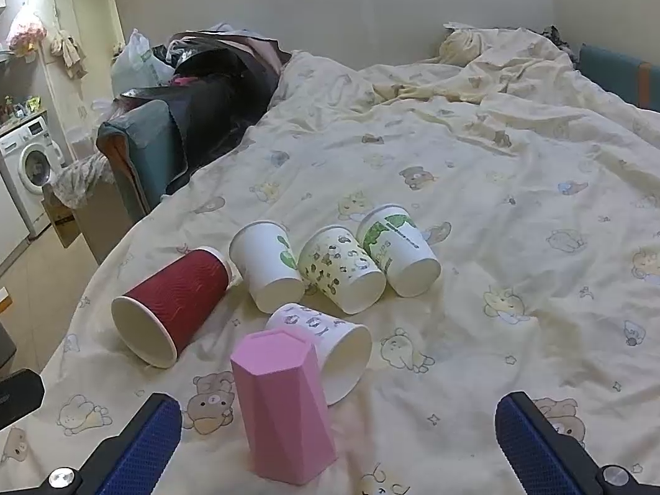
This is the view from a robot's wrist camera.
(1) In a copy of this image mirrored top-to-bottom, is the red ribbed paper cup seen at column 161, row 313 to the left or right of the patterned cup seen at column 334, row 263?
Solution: left
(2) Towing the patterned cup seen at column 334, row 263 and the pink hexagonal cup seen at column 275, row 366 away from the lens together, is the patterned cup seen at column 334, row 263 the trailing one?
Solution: no
